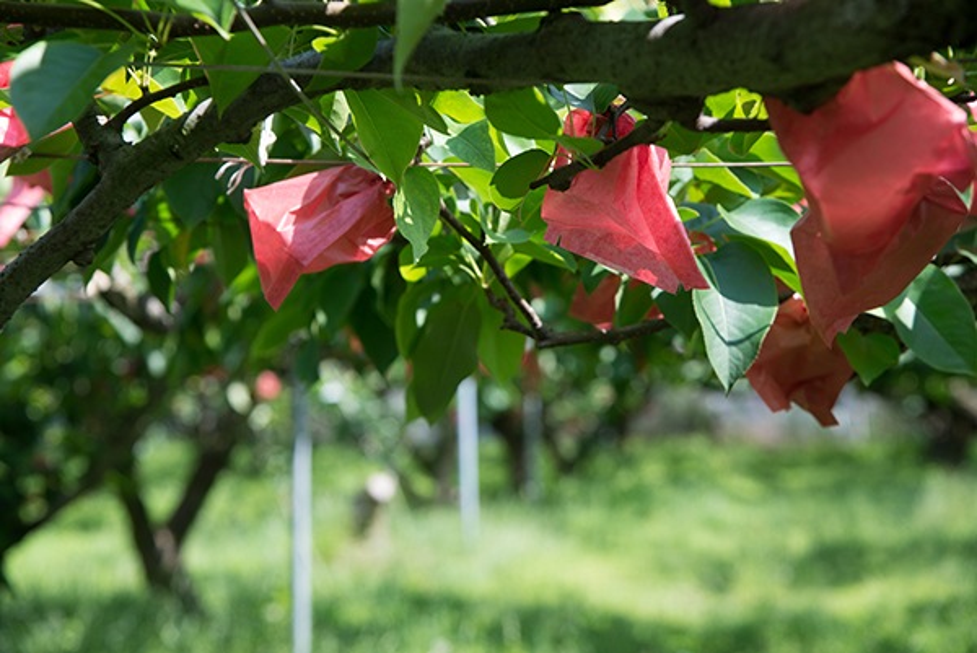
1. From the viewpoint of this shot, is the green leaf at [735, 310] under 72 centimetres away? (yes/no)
No.
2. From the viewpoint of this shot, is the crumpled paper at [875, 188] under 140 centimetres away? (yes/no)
Yes.
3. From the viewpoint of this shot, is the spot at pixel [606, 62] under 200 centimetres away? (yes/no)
Yes.
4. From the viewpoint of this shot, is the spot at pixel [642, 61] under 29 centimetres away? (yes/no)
No.
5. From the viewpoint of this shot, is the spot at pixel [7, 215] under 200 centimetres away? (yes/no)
Yes.
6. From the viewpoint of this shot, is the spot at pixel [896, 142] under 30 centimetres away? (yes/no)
No.
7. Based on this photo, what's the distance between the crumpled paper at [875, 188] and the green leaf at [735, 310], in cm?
26.0 centimetres.
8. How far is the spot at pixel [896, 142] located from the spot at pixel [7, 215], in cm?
87.8 centimetres.
